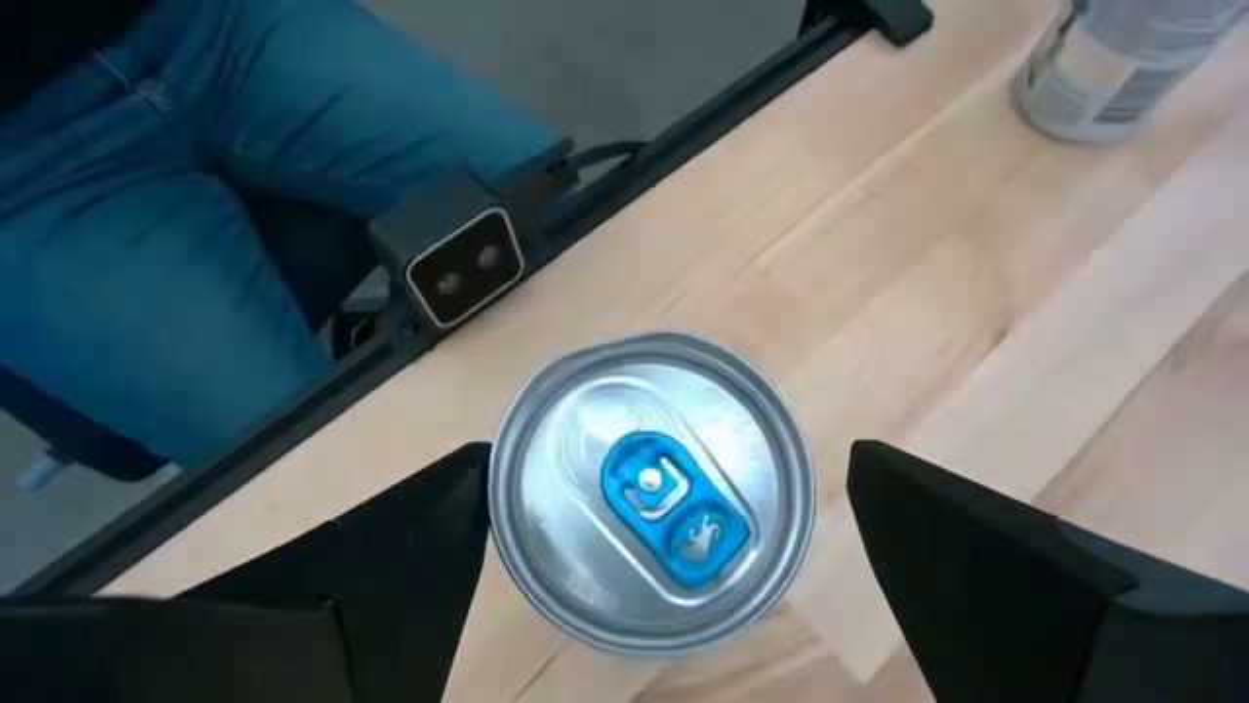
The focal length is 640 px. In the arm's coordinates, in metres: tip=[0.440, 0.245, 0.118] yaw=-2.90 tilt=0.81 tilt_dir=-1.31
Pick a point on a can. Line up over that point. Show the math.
Can: pixel (652, 479)
Going straight down, the gripper lands at: (682, 465)
Gap right in the image ≈ -0.006 m
Gap up in the image ≈ -0.004 m
Image right, in the arm's axes = (cos(yaw), sin(yaw)) = (cos(-2.90), sin(-2.90)) = (-0.971, -0.239)
Image up, in the arm's axes = (-sin(yaw), cos(yaw)) = (0.239, -0.971)
Move = gap right × image right + gap up × image up = -0.006 × (-0.971, -0.239) + (-0.004) × (0.239, -0.971) = (0.005, 0.005) m
Goal = tip + move = (0.440, 0.245) + (0.005, 0.005) = (0.445, 0.250) m
Length of the move = √(0.005² + 0.005²) = 0.007 m
Lined up to begin with (within 0.02 m)? 0.007 < 0.02, so yes
